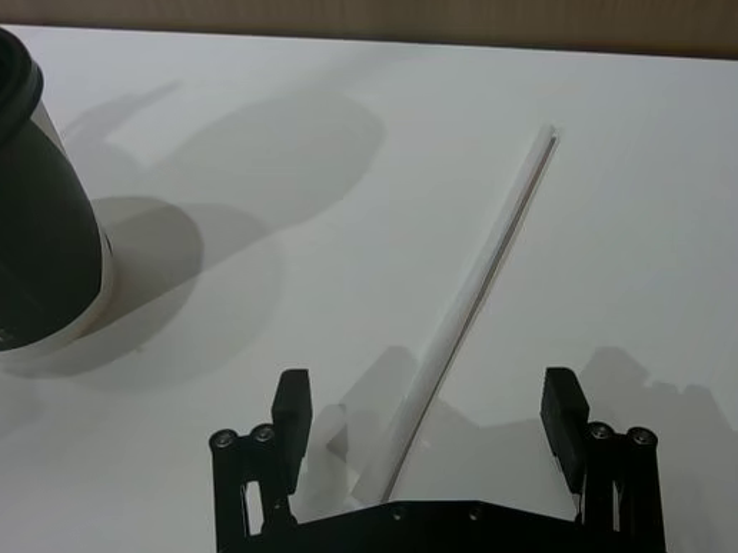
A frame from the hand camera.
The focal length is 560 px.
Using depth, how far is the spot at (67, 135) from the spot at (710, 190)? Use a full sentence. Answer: The direct distance between the spot at (67, 135) and the spot at (710, 190) works out to 32.4 cm.
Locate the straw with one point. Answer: (492, 252)
